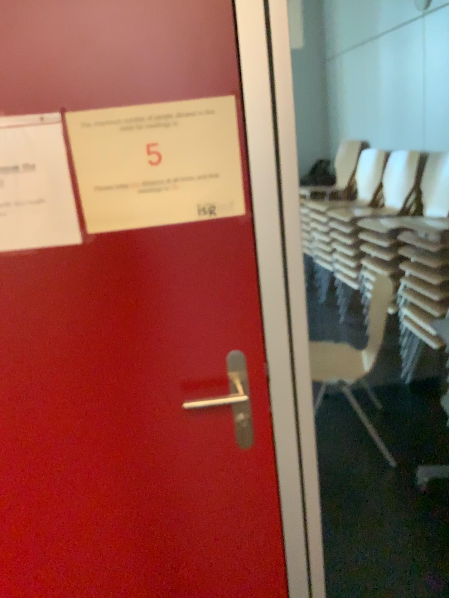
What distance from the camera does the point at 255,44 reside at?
88cm

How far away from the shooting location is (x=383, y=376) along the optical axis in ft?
10.2

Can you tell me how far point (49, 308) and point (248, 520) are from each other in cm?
66

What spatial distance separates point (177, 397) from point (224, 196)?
426 millimetres

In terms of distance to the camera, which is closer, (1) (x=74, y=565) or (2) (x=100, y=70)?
(2) (x=100, y=70)

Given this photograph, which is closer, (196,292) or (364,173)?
(196,292)

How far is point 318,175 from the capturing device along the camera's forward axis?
2.56m

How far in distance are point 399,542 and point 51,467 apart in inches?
58.5

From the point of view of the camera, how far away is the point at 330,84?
2.51 metres

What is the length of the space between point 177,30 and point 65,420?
2.54ft

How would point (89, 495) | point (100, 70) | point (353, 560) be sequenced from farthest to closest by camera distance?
point (353, 560) > point (89, 495) > point (100, 70)

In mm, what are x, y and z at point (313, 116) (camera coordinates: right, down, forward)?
(445, -870, 2514)

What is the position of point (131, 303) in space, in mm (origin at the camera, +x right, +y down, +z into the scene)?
(-181, 22, 993)

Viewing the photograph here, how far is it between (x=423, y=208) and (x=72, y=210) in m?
2.45

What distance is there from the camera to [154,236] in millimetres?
961

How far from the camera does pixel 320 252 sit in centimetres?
308

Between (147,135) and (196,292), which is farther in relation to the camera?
(196,292)

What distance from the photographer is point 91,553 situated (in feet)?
3.75

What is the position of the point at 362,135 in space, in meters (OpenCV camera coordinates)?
(0.73, -0.82, 2.67)

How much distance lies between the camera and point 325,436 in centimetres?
265

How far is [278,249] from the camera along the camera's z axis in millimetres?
997

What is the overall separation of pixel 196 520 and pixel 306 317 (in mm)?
1744

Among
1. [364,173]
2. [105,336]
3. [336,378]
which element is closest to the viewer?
[105,336]
